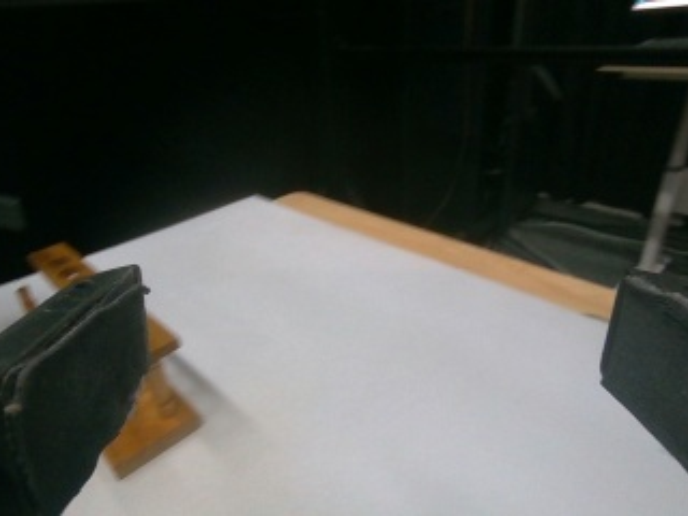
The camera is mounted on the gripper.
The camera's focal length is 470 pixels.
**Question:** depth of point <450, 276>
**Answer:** roughly 1.8 feet

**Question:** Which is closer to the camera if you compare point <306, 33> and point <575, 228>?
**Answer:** point <306, 33>

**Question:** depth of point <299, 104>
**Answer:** roughly 5.6 feet

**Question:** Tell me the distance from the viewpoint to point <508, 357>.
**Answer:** roughly 1.4 feet

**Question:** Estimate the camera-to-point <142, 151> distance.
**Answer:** roughly 4.3 feet

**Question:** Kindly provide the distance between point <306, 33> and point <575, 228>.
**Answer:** roughly 4.5 feet

